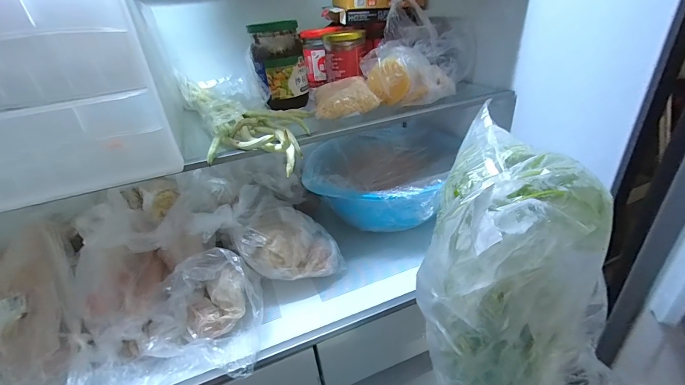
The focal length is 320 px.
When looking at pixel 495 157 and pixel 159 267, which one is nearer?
pixel 495 157

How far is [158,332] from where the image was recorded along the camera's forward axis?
0.382 m

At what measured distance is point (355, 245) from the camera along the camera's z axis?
1.869 feet

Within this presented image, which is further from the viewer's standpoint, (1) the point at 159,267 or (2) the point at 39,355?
(1) the point at 159,267

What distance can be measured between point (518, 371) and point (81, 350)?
448 mm

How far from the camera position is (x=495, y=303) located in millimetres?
213

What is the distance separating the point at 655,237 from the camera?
347 mm

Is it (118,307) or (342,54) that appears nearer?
(118,307)

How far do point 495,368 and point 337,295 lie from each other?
0.230 metres

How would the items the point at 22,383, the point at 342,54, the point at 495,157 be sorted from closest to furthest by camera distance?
the point at 495,157
the point at 22,383
the point at 342,54

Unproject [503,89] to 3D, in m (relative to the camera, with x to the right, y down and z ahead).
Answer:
(0.241, -0.154, 0.482)

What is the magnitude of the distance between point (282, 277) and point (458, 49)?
0.429 meters

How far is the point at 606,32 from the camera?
0.346 m

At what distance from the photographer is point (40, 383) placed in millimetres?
341

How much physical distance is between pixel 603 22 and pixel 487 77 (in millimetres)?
168

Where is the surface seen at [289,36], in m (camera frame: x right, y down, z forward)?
(-0.073, -0.216, 0.446)

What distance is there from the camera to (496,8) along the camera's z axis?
461 mm

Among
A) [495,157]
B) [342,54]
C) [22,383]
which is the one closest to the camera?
[495,157]

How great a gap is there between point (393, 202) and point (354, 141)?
0.238 m

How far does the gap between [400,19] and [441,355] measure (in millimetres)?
464

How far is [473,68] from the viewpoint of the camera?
52.1 centimetres

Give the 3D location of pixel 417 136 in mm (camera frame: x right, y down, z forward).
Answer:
(153, -114, 654)

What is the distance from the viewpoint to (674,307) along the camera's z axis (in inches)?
12.57
